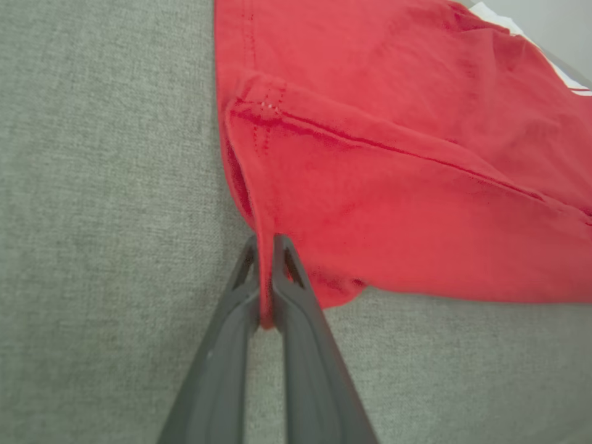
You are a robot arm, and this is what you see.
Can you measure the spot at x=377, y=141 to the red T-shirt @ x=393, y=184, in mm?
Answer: About 20 mm.
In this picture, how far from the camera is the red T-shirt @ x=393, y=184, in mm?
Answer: About 136 mm.
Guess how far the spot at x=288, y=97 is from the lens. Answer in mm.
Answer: About 117 mm.
